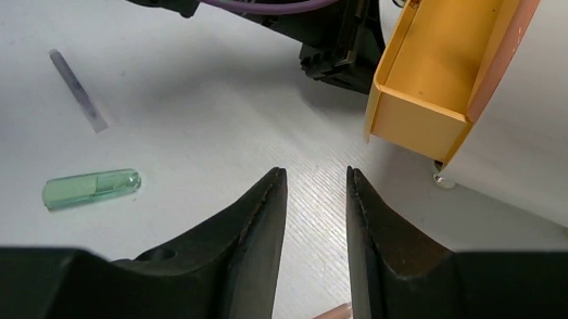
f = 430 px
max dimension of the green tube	0.09 m
